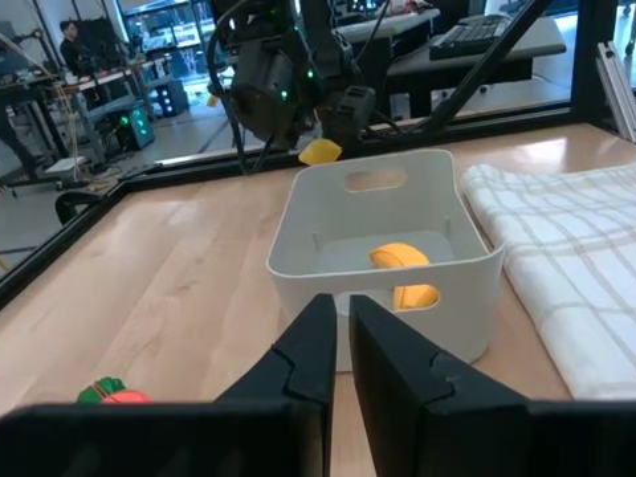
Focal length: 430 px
Measured from the camera, the tupperware seen at (290, 259) is 33.0 cm away.
The 3D distance between the spot at pixel (13, 166) and the spot at pixel (558, 244) comes to 475.6 cm.
The depth of the spot at pixel (13, 166) exceeds that of the spot at pixel (184, 248) by 342.6 cm.
From where the picture was taken, the spot at pixel (28, 85) is about 345.0 cm away.
distance from the spot at pixel (514, 269) to the tupperware seen at (290, 259) is roughly 16.8 cm
The range from the camera to the spot at pixel (514, 269) is 32.2 cm.
The spot at pixel (17, 39) has a depth from the camera of 343.1 cm.
